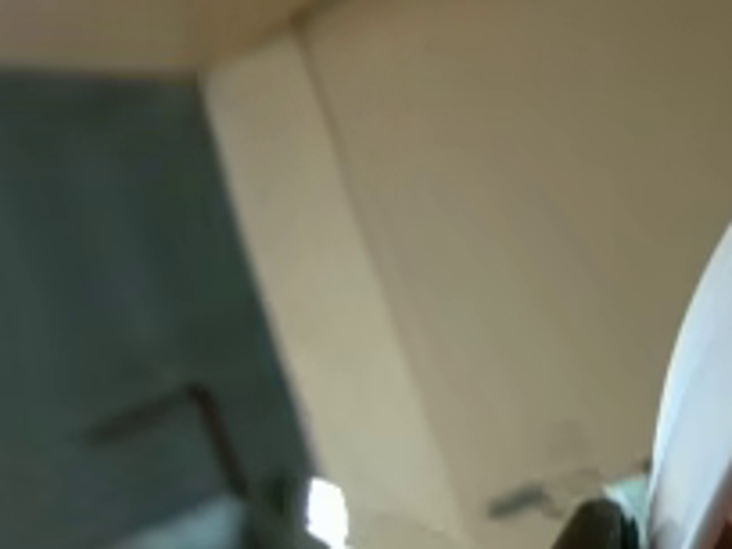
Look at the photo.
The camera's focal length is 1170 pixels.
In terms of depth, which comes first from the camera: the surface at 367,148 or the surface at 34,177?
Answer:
The surface at 367,148
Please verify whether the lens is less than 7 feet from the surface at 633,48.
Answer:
Yes
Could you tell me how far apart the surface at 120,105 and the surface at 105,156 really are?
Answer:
0.4 feet
